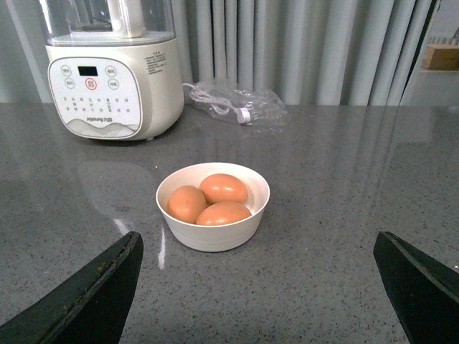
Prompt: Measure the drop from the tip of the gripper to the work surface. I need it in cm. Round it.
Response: 14cm

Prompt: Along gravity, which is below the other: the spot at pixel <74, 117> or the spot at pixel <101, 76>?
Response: The spot at pixel <74, 117>

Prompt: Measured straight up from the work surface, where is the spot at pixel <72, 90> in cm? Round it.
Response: 11cm

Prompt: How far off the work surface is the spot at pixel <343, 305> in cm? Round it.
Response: 0cm

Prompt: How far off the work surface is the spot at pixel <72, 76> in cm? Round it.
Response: 13cm

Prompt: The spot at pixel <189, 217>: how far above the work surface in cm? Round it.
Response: 3cm

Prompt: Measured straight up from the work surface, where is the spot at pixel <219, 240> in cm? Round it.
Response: 2cm

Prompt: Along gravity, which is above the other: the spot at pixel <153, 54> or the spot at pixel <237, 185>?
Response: The spot at pixel <153, 54>

